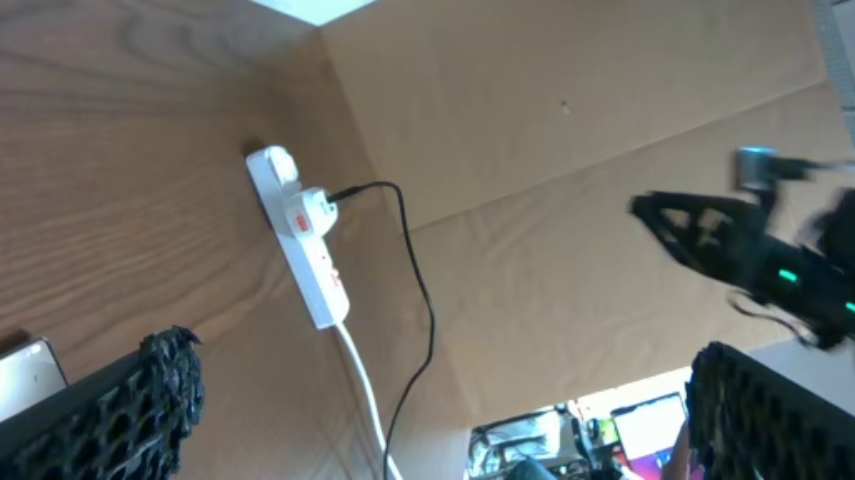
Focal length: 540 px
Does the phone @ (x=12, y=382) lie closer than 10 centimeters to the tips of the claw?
No
